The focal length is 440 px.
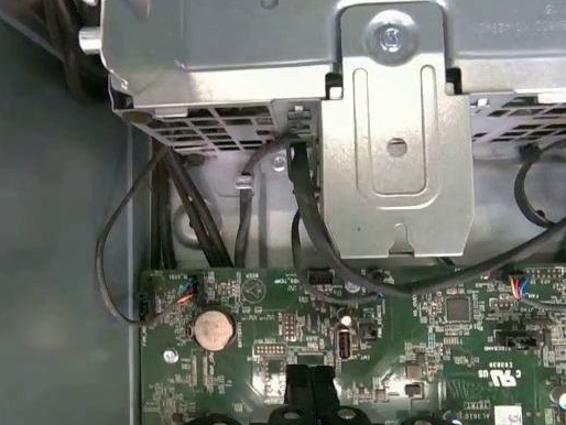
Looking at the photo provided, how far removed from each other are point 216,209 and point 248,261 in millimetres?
34

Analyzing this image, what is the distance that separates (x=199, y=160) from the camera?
0.24 m

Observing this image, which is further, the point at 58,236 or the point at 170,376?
the point at 170,376

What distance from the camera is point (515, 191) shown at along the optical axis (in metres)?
0.21

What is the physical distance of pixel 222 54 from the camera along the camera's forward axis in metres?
0.15

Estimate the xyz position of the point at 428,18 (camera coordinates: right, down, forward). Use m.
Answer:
(0.048, -0.064, 0.143)

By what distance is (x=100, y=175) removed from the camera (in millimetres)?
194

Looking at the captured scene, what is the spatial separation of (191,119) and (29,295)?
0.274ft

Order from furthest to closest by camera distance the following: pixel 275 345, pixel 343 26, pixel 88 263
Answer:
1. pixel 275 345
2. pixel 88 263
3. pixel 343 26

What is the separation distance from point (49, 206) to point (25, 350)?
0.05 m

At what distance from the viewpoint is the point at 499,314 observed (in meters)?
0.22

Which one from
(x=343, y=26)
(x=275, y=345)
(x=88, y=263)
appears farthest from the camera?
(x=275, y=345)

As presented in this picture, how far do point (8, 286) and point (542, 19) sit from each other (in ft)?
0.62

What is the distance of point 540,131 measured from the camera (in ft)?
0.67

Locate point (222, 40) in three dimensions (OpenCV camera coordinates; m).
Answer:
(-0.020, -0.058, 0.147)

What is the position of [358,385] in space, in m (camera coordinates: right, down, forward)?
(0.038, 0.087, 0.219)

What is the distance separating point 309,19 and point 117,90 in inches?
2.77

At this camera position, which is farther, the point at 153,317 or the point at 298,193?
the point at 153,317

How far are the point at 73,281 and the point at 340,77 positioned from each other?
0.13 metres

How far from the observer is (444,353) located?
0.714 feet

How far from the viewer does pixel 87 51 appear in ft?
0.30

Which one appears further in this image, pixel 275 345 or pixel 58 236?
pixel 275 345

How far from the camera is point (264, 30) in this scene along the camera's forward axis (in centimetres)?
14.7
